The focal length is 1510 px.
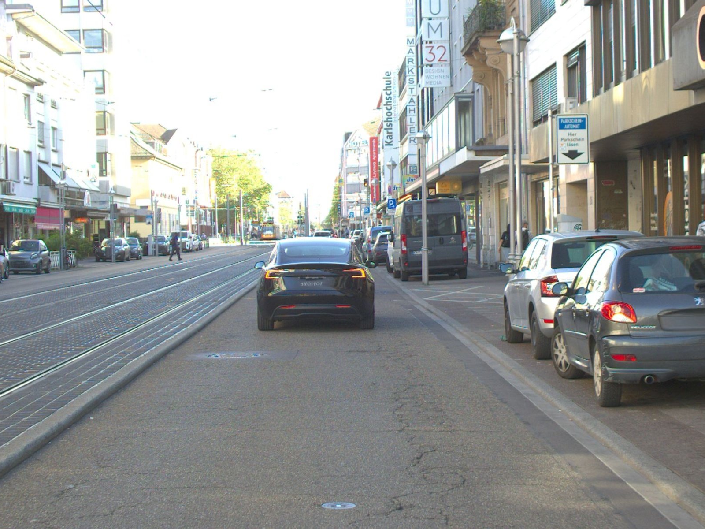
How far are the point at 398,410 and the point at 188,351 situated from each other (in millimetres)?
6716

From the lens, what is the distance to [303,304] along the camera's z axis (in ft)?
73.9

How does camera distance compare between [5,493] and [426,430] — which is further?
[426,430]

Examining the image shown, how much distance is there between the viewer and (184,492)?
9058 mm

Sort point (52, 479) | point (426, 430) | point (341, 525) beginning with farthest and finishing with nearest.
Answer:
point (426, 430) > point (52, 479) > point (341, 525)

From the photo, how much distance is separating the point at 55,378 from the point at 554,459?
6677 mm

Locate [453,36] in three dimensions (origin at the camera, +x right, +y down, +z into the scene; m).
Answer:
(4.76, -10.73, 71.47)

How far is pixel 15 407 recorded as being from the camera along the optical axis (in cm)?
1303

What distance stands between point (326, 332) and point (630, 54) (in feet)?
40.4

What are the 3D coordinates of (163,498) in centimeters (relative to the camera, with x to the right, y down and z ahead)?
(-112, 137, 889)

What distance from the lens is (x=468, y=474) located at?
32.4 ft

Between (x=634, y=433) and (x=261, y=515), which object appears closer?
(x=261, y=515)

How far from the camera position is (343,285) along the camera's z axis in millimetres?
22625

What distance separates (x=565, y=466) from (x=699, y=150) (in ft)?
58.8

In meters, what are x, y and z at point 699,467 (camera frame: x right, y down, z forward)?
(2.24, 1.30, 9.77)

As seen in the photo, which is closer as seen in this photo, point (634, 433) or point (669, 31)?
point (634, 433)

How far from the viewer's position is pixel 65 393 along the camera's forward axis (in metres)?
13.8

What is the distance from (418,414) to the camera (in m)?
13.0

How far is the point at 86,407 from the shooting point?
12.7 meters

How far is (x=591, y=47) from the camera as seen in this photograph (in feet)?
123

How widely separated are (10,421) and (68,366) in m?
5.01

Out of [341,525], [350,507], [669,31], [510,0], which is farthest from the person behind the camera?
[510,0]

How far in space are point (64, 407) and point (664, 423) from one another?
16.1ft
